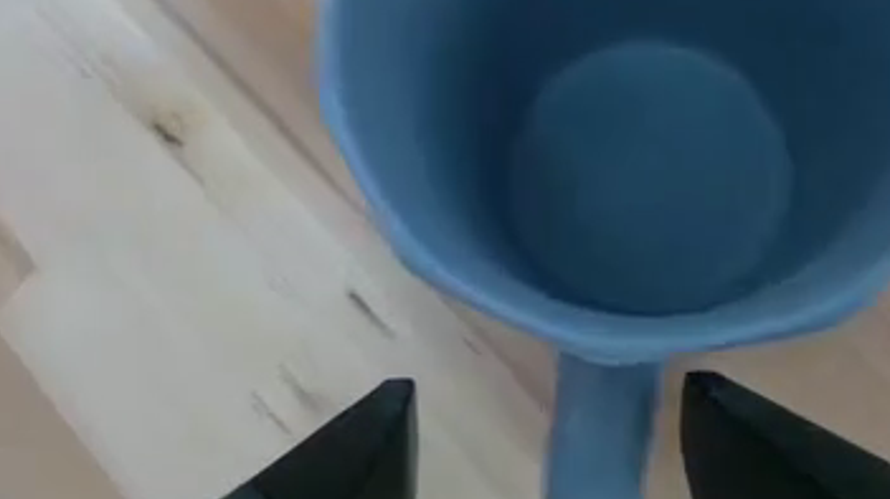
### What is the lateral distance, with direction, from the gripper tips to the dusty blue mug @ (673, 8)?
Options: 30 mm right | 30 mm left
30 mm right

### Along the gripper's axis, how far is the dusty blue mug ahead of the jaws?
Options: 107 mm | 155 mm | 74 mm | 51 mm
74 mm

